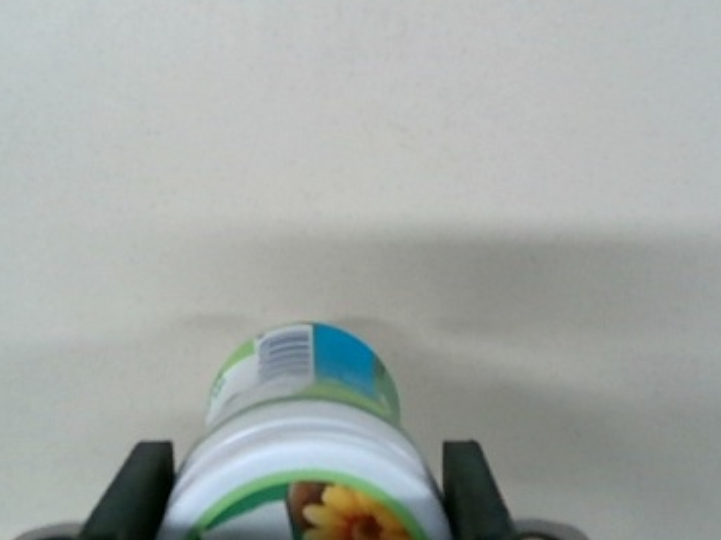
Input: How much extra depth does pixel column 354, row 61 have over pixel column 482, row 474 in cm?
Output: 10.1 cm
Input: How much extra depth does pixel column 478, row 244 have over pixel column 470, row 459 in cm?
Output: 10.9 cm
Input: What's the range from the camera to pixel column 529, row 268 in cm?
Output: 24.8 cm
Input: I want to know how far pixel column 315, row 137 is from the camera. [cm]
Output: 23.8 cm
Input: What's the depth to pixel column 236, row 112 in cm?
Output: 23.6 cm
